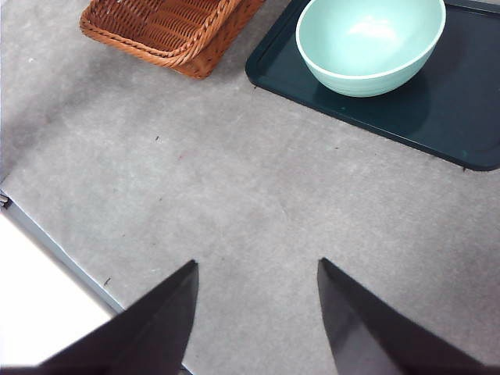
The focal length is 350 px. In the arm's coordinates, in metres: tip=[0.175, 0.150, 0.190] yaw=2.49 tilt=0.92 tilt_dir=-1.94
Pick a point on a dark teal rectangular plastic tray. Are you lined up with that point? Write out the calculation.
Dark teal rectangular plastic tray: pixel (443, 113)
Going straight down, the gripper lands at: (332, 329)
Offset right in the image: about 0.112 m
Offset up in the image: about 0.168 m
Image right, in the arm's axes = (cos(yaw), sin(yaw)) = (cos(2.49), sin(2.49)) = (-0.795, 0.606)
Image up, in the arm's axes = (-sin(yaw), cos(yaw)) = (-0.606, -0.795)
Move = offset right * image right + offset up * image up = 0.112 * (-0.795, 0.606) + 0.168 * (-0.606, -0.795) = (-0.191, -0.066) m
Goal = tip + move = (0.175, 0.150) + (-0.191, -0.066) = (-0.016, 0.084) m
Distance to move = sqrt((-0.191)^2 + (-0.066)^2) = 0.202 m
Lined up (within 0.02 m)? 0.202 >= 0.02, so no
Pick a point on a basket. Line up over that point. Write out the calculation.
Basket: pixel (183, 48)
Going straight down, the gripper lands at: (332, 329)
Offset right in the image: about -0.107 m
Offset up in the image: about 0.248 m
Image right, in the arm's axes = (cos(yaw), sin(yaw)) = (cos(2.49), sin(2.49)) = (-0.795, 0.606)
Image up, in the arm's axes = (-sin(yaw), cos(yaw)) = (-0.606, -0.795)
Move = offset right * image right + offset up * image up = -0.107 * (-0.795, 0.606) + 0.248 * (-0.606, -0.795) = (-0.065, -0.262) m
Goal = tip + move = (0.175, 0.150) + (-0.065, -0.262) = (0.110, -0.112) m
Distance to move = sqrt((-0.065)^2 + (-0.262)^2) = 0.270 m
Lined up already (within 0.02 m)? 0.270 >= 0.02, so no
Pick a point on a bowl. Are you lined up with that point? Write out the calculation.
Bowl: pixel (363, 47)
Going straight down, the gripper lands at: (332, 329)
Offset right in the image: about 0.059 m
Offset up in the image: about 0.257 m
Image right, in the arm's axes = (cos(yaw), sin(yaw)) = (cos(2.49), sin(2.49)) = (-0.795, 0.606)
Image up, in the arm's axes = (-sin(yaw), cos(yaw)) = (-0.606, -0.795)
Move = offset right * image right + offset up * image up = 0.059 * (-0.795, 0.606) + 0.257 * (-0.606, -0.795) = (-0.203, -0.169) m
Goal = tip + move = (0.175, 0.150) + (-0.203, -0.169) = (-0.028, -0.019) m
Distance to move = sqrt((-0.203)^2 + (-0.169)^2) = 0.264 m
Lined up (within 0.02 m)? 0.264 >= 0.02, so no
